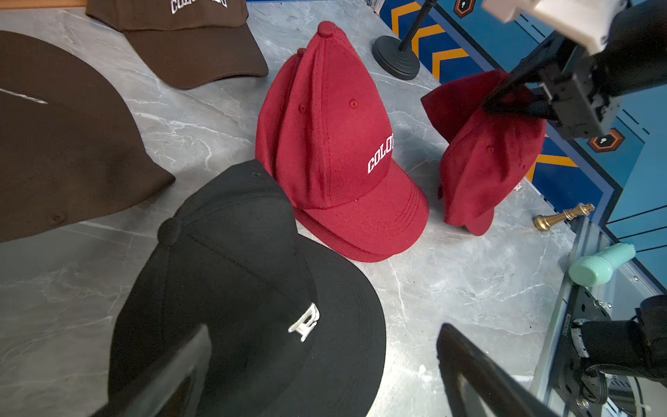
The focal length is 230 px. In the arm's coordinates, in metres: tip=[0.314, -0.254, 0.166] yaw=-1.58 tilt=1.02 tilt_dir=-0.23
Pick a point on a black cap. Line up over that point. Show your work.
Black cap: at (286, 303)
Where the gripper would land: (286, 340)
Offset right in the image ≈ -0.005 m
Offset up in the image ≈ 0.020 m
Image right, in the arm's axes = (cos(yaw), sin(yaw)) = (cos(-1.58), sin(-1.58)) = (-0.009, -1.000)
Image up, in the arm's axes = (-sin(yaw), cos(yaw)) = (1.000, -0.009)
Move = offset right · image right + offset up · image up = -0.005 · (-0.009, -1.000) + 0.020 · (1.000, -0.009) = (0.020, 0.005) m
Target = tip + move = (0.314, -0.254) + (0.020, 0.005) = (0.334, -0.249) m
Length of the move = √(0.020² + 0.005²) = 0.021 m
Lined up already (within 0.02 m)? 0.021 ≥ 0.02, so no
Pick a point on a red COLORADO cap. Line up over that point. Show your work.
Red COLORADO cap: at (494, 149)
Where the gripper would land: (286, 340)
Offset right in the image ≈ 0.231 m
Offset up in the image ≈ 0.192 m
Image right, in the arm's axes = (cos(yaw), sin(yaw)) = (cos(-1.58), sin(-1.58)) = (-0.009, -1.000)
Image up, in the arm's axes = (-sin(yaw), cos(yaw)) = (1.000, -0.009)
Move = offset right · image right + offset up · image up = 0.231 · (-0.009, -1.000) + 0.192 · (1.000, -0.009) = (0.190, -0.233) m
Target = tip + move = (0.314, -0.254) + (0.190, -0.233) = (0.504, -0.487) m
Length of the move = √(0.190² + (-0.233)²) = 0.301 m
Lined up already (within 0.02 m)? 0.301 ≥ 0.02, so no
